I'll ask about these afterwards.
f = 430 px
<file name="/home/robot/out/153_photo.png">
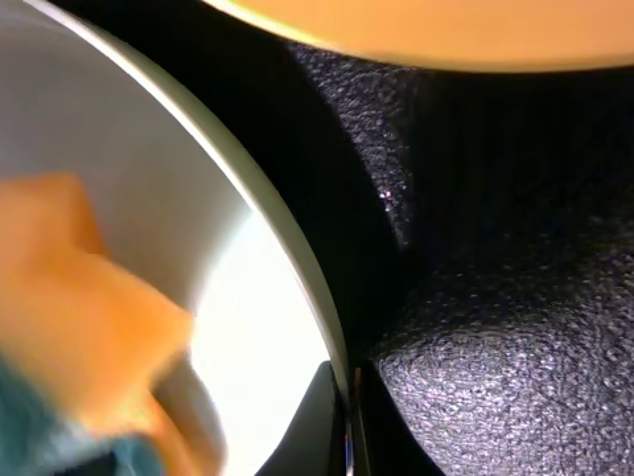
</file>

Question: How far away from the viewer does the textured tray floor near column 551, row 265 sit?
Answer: From where the picture was taken, the textured tray floor near column 551, row 265 is about 79 millimeters away.

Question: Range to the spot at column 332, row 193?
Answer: Measured from the camera, the spot at column 332, row 193 is 92 millimeters away.

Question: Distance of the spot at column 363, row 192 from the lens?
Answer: The estimated depth of the spot at column 363, row 192 from the camera is 89 millimeters.

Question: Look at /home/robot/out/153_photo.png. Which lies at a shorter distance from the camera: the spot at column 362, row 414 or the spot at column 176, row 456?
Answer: Weighing the spot at column 362, row 414 against the spot at column 176, row 456 for camera distance, the nearer is the spot at column 362, row 414.

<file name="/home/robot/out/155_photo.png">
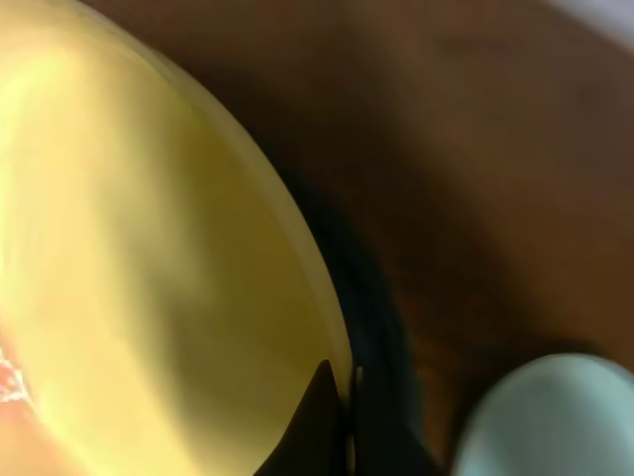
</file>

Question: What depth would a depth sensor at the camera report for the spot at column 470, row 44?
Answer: The spot at column 470, row 44 sits 327 millimeters from the camera.

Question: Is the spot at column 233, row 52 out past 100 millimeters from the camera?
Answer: yes

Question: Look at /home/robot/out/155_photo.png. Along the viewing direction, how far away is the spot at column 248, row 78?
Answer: The depth of the spot at column 248, row 78 is 272 millimeters.

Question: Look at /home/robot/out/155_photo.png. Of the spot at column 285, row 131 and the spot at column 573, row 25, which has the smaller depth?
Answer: Comparing the spot at column 285, row 131 and the spot at column 573, row 25, the smaller distance from the camera belongs to the spot at column 285, row 131.

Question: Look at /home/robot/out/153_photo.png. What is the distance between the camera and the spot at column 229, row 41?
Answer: The spot at column 229, row 41 is at a depth of 88 millimeters.

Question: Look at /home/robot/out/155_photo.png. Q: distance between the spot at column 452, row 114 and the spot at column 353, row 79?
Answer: distance from the spot at column 452, row 114 to the spot at column 353, row 79 is roughly 79 millimeters

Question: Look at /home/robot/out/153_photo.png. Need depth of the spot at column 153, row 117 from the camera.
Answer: From where the picture was taken, the spot at column 153, row 117 is about 101 millimeters away.

